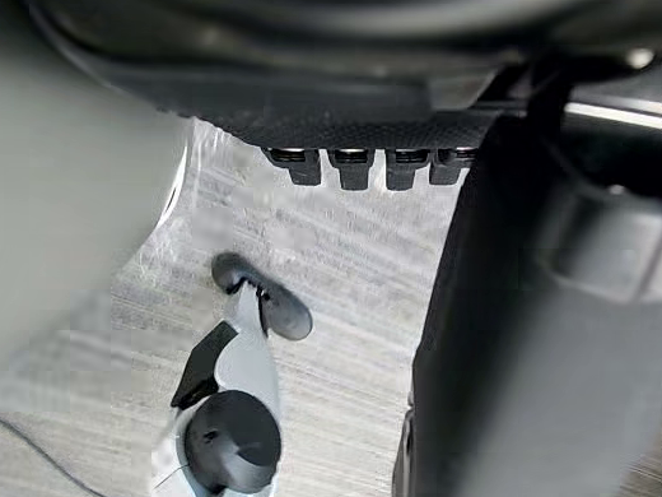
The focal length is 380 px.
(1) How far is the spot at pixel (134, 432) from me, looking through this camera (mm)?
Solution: 673 millimetres
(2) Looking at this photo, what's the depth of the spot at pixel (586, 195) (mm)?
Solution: 33 millimetres
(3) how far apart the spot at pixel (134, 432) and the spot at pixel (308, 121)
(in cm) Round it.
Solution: 76 centimetres
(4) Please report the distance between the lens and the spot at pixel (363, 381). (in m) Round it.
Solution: 0.71 metres
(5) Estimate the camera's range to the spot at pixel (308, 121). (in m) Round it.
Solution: 0.06 metres
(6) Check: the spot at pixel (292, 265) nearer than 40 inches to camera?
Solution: Yes
